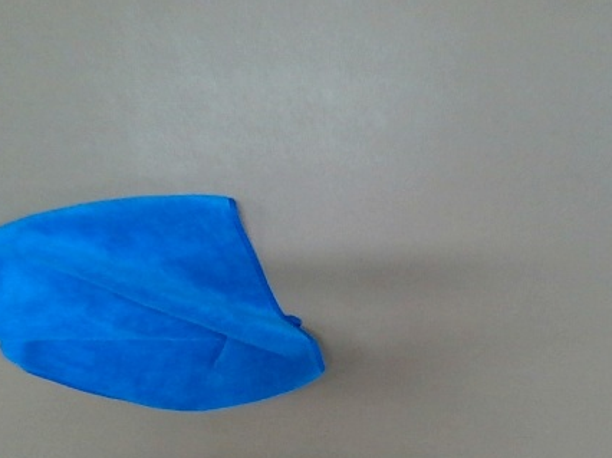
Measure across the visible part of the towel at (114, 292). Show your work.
Physical size ≈ 17.2 cm
Edges: (111, 199), (119, 397)
Apparent size = sqrt((119 - 111)^2 + (397 - 199)^2) = 198 px
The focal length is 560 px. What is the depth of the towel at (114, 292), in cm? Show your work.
Distance = focal length * physical size / apparent size = 560 * 17.2 / 198 = 48.6 cm
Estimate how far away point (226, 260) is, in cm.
46.7
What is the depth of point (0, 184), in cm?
45.1
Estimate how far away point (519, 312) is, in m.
0.484
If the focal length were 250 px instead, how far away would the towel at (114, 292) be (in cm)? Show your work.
Distance = focal length * physical size / apparent size = 250 * 17.2 / 198 = 21.7 cm
